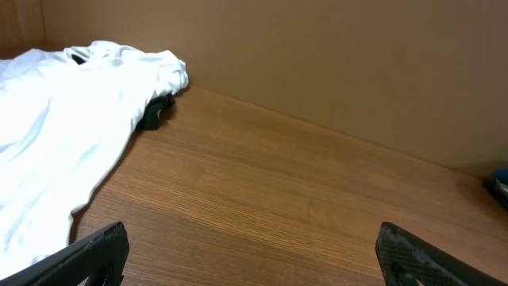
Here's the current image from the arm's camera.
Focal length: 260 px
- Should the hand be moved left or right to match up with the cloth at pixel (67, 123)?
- Left.
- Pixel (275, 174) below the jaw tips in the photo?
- No.
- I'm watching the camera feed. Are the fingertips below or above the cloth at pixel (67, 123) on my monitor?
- Below.
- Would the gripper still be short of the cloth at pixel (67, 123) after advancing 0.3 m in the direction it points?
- No.
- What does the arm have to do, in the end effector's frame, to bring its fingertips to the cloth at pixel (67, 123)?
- 0.251 m to the left, then 0.054 m down, then 0.248 m forward.
